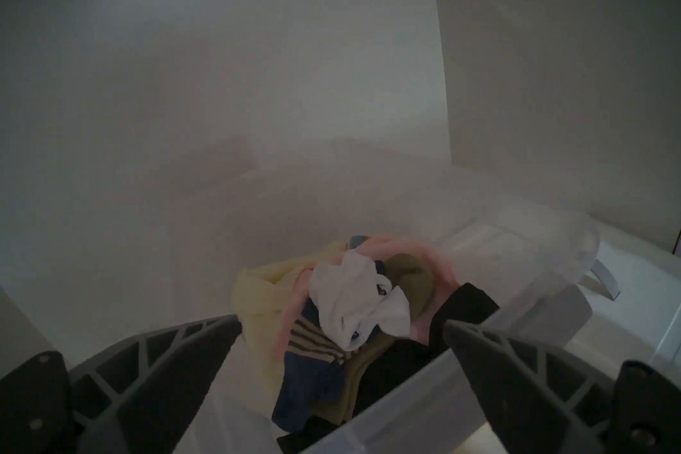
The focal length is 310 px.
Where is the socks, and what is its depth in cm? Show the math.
Position in the image: (355, 304)
Endpoints: (343, 255), (371, 332)
Span in pixels = sqrt((371 - 343)^2 + (332 - 255)^2) = 82 px
True span: about 8.7 cm
Distance from the camera = focal length * true span / span in pixels = 310 * 8.7 / 82 = 32.9 cm
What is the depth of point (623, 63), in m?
0.37
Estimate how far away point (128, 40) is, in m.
0.39
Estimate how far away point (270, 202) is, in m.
0.60
